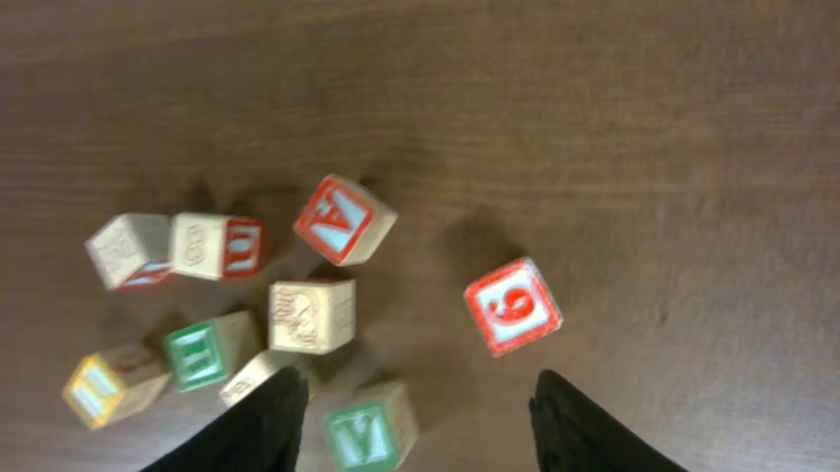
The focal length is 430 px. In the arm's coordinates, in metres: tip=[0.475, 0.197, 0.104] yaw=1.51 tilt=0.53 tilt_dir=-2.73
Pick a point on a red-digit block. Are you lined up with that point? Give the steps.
Red-digit block: pixel (517, 315)
Where the gripper would land: (477, 316)
Error right in the picture ≈ 0.019 m
Error up in the picture ≈ 0.005 m
Picture right, in the arm's axes = (cos(yaw), sin(yaw)) = (cos(1.51), sin(1.51)) = (0.061, 0.998)
Picture up, in the arm's axes = (-sin(yaw), cos(yaw)) = (-0.998, 0.061)
Move = error right * picture right + error up * picture up = 0.019 * (0.061, 0.998) + 0.005 * (-0.998, 0.061) = (-0.004, 0.019) m
New position = tip + move = (0.475, 0.197) + (-0.004, 0.019) = (0.471, 0.216) m
Distance to move = sqrt((-0.004)^2 + 0.019^2) = 0.019 m
Lined up (within 0.02 m)? 0.019 < 0.02, so yes
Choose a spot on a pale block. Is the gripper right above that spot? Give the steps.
Pale block: pixel (310, 306)
Where the gripper would land: (477, 316)
Error right in the picture ≈ -0.072 m
Error up in the picture ≈ 0.006 m
Picture right, in the arm's axes = (cos(yaw), sin(yaw)) = (cos(1.51), sin(1.51)) = (0.061, 0.998)
Picture up, in the arm's axes = (-sin(yaw), cos(yaw)) = (-0.998, 0.061)
Move = error right * picture right + error up * picture up = -0.072 * (0.061, 0.998) + 0.006 * (-0.998, 0.061) = (-0.010, -0.071) m
New position = tip + move = (0.475, 0.197) + (-0.010, -0.071) = (0.465, 0.126) m
Distance to move = sqrt((-0.010)^2 + (-0.071)^2) = 0.072 m
Lined up (within 0.02 m)? 0.072 >= 0.02, so no
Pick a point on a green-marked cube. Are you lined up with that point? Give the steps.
Green-marked cube: pixel (372, 430)
Where the gripper would land: (477, 316)
Error right in the picture ≈ -0.042 m
Error up in the picture ≈ -0.048 m
Picture right, in the arm's axes = (cos(yaw), sin(yaw)) = (cos(1.51), sin(1.51)) = (0.061, 0.998)
Picture up, in the arm's axes = (-sin(yaw), cos(yaw)) = (-0.998, 0.061)
Move = error right * picture right + error up * picture up = -0.042 * (0.061, 0.998) + (-0.048) * (-0.998, 0.061) = (0.045, -0.045) m
New position = tip + move = (0.475, 0.197) + (0.045, -0.045) = (0.520, 0.152) m
Distance to move = sqrt(0.045^2 + (-0.045)^2) = 0.064 m
Lined up (within 0.02 m)? 0.064 >= 0.02, so no
